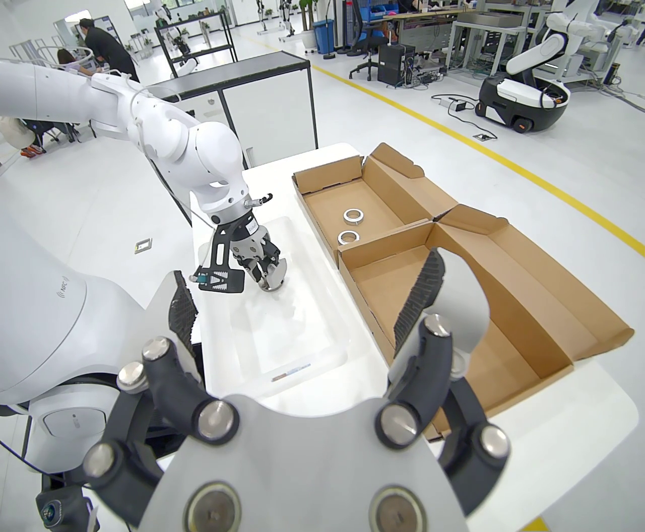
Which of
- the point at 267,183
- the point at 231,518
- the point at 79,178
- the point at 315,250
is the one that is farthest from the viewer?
the point at 79,178

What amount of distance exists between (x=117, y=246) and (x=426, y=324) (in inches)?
85.86

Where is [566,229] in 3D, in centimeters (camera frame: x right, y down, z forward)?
(152.3, -14.9, 132.9)

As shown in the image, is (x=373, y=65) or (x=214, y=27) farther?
(x=214, y=27)

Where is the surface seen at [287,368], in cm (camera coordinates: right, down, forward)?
(-4.1, 18.8, 40.2)

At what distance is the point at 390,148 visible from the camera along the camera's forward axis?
72.5cm

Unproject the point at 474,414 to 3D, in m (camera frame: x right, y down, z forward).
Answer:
(0.047, 0.046, 0.066)

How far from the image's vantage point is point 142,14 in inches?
160.10

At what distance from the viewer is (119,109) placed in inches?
13.18

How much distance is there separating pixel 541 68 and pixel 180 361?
4323 millimetres

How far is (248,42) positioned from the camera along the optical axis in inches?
181.93

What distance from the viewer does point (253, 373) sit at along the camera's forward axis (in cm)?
40.6

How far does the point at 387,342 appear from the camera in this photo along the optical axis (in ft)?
1.136

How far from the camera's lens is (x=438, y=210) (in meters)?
0.541

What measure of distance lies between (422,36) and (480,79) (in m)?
1.069

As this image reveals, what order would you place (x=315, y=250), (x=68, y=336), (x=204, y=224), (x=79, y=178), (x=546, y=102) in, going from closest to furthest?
(x=68, y=336) → (x=315, y=250) → (x=204, y=224) → (x=546, y=102) → (x=79, y=178)

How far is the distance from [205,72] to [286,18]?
5.416 metres

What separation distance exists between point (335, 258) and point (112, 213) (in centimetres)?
232.1

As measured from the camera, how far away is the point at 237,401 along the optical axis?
0.060m

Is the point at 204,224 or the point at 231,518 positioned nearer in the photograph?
the point at 231,518

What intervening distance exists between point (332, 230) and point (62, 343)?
0.526 metres

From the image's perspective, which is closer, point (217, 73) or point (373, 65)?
point (217, 73)

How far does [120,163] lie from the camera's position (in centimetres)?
266.5
